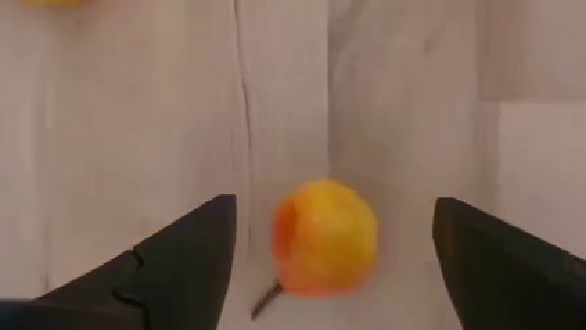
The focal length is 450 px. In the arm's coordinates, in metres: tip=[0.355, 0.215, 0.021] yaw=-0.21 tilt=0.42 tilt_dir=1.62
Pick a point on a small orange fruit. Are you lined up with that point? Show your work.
Small orange fruit: pixel (322, 236)
Spot straight below the gripper: (345, 209)
Offset right in the image: about -0.005 m
Offset up in the image: about -0.006 m
Image right, in the arm's axes = (cos(yaw), sin(yaw)) = (cos(-0.21), sin(-0.21)) = (0.978, -0.208)
Image up, in the arm's axes = (-sin(yaw), cos(yaw)) = (0.208, 0.978)
Move = offset right * image right + offset up * image up = -0.005 * (0.978, -0.208) + (-0.006) * (0.208, 0.978) = (-0.006, -0.005) m
Target = tip + move = (0.355, 0.215) + (-0.006, -0.005) = (0.349, 0.210) m
Length of the move = sqrt((-0.006)^2 + (-0.005)^2) = 0.008 m
Lined up (within 0.02 m)? 0.008 < 0.02, so yes
